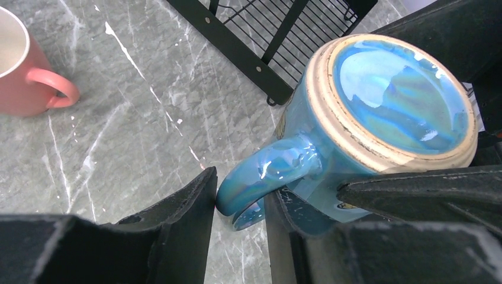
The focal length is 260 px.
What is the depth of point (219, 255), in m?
0.323
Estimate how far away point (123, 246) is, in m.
0.045
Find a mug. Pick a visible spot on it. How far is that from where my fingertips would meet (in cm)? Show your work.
Where the fingertips would meet: at (239, 173), depth ≈ 14.9 cm
Mug: at (377, 118), depth ≈ 10.6 cm
Forward = object depth − fingertip depth = 10.6 − 14.9 = -4.3 cm
Right of the fingertips ≈ 5.9 cm
Down from the fingertips ≈ -2.8 cm
Distance = √(forward² + right² + down²) = √((-4.3)² + 5.9² + (-2.8)²) = 7.8 cm
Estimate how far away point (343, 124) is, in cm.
9.8
